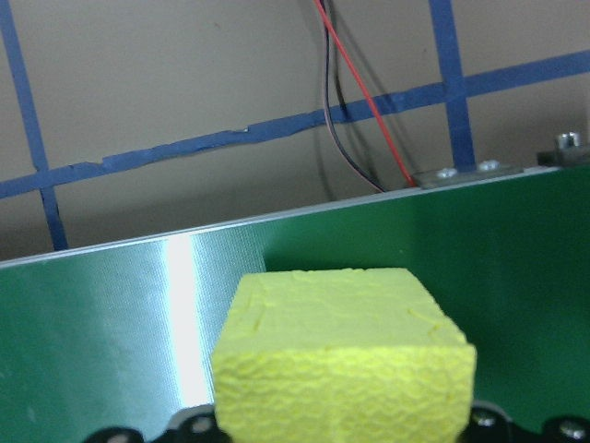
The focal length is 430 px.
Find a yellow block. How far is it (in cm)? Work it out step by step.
Location: (345, 355)
Opposite edges: (212, 355), (475, 355)
Apparent size = 475 - 212 = 263 px
True size ≈ 6.5 cm
Distance = focal length · true size / apparent size = 430 · 6.5 / 263 = 10.6 cm
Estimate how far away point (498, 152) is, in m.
0.209
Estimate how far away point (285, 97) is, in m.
0.223
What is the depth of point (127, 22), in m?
0.233
